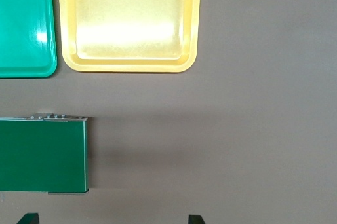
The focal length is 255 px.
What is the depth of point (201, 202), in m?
0.60
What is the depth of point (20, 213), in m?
0.60
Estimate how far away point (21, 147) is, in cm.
49.7
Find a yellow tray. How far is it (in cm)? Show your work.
Pixel: (128, 16)
Edges: (60, 21), (199, 21)
Size in the image = 199 - 60 = 139 px
Physical size: about 26.9 cm
Depth = focal length * physical size / size in the image = 255 * 26.9 / 139 = 49.3 cm
